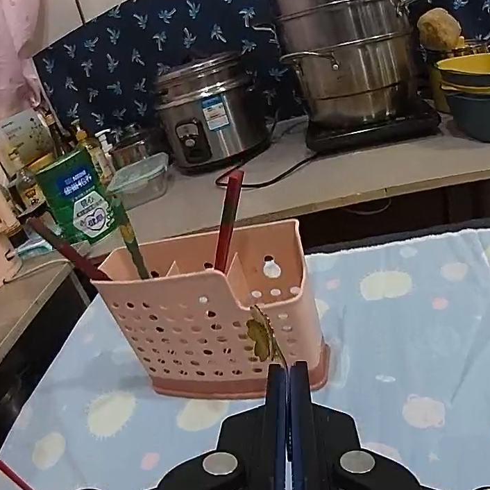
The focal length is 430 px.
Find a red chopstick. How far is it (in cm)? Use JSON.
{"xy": [223, 251], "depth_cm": 31.4}
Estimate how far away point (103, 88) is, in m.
1.184
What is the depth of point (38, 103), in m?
1.186
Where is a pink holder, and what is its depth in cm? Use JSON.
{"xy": [184, 320], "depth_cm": 35.6}
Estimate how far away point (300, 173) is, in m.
0.820
